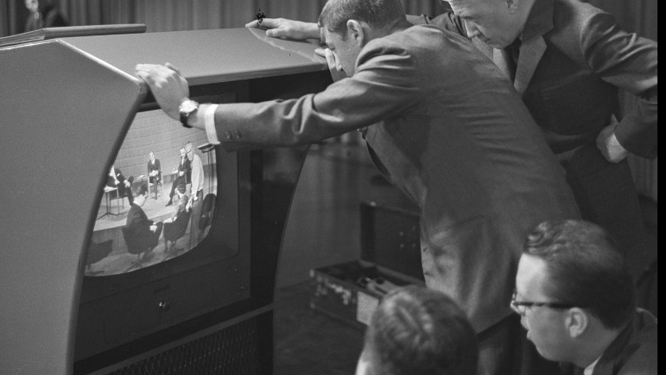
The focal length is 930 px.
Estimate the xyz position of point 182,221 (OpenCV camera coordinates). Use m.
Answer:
(-0.34, 0.08, 2.08)

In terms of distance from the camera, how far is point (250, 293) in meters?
2.35

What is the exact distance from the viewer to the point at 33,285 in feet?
6.08

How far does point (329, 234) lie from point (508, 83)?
1369 mm

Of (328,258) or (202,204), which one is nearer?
(202,204)

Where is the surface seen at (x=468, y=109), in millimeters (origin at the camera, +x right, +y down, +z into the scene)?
(263, -152, 1795)

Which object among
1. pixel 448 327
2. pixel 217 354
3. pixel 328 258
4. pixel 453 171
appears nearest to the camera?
pixel 448 327

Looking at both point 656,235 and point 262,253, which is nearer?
point 656,235

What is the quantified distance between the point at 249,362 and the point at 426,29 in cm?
105

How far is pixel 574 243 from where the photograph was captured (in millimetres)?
1677

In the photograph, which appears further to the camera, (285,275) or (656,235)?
(285,275)

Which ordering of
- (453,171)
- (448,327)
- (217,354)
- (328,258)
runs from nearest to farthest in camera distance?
1. (448,327)
2. (453,171)
3. (217,354)
4. (328,258)

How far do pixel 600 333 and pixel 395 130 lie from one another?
1.74 ft

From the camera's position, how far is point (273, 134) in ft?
5.54

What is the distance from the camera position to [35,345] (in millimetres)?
1876

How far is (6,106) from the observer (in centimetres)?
183

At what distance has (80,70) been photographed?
5.59ft

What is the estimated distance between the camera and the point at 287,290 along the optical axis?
2676 millimetres

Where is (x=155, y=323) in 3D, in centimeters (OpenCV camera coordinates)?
(-41, 31, 214)

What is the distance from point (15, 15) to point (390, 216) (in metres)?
1.23

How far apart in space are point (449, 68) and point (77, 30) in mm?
778

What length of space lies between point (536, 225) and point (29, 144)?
1004 millimetres

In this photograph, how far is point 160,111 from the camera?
1.94 metres
